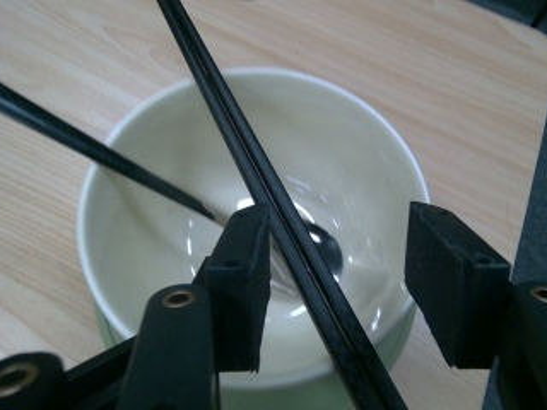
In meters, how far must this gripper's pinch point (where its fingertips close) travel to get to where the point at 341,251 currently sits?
0.070

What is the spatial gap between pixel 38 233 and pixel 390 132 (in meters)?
0.177

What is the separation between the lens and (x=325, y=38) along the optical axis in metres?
0.268

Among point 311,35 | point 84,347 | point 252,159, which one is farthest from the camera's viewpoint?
point 311,35

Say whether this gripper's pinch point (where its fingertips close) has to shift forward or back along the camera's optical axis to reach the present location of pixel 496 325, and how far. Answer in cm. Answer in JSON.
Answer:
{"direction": "back", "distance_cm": 4.2}

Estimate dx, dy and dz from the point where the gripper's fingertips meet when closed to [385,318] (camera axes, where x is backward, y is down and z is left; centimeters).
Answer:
(-1.1, 3.2, -1.9)

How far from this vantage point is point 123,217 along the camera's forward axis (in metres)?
0.143

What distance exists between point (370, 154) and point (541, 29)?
161.1cm

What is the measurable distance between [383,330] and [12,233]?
184mm

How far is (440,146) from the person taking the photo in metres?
0.231

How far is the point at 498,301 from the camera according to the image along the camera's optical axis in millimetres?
67

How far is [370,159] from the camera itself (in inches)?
6.19

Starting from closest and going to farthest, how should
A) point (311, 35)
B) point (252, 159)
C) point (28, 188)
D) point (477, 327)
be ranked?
point (477, 327), point (252, 159), point (28, 188), point (311, 35)

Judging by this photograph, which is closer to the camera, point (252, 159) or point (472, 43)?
point (252, 159)

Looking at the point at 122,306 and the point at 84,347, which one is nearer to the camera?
the point at 122,306

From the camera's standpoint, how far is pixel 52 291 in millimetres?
184

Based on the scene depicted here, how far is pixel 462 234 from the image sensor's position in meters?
0.077

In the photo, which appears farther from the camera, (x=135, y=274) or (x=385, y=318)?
(x=135, y=274)

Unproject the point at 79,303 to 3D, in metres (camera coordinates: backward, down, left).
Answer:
(-0.182, 0.046, 0.090)

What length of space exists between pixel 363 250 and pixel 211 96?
9.5 cm

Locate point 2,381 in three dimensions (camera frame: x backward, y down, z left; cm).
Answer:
(-5.6, 2.5, 3.8)

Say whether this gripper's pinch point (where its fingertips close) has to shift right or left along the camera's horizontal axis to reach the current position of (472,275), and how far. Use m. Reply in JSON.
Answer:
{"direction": "right", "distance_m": 0.018}

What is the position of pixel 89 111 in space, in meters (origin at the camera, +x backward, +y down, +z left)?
(-0.230, -0.055, 0.108)

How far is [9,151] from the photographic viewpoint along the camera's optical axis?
216 millimetres

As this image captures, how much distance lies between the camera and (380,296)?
0.475ft

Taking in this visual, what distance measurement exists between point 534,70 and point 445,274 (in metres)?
0.277

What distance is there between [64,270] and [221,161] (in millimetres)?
93
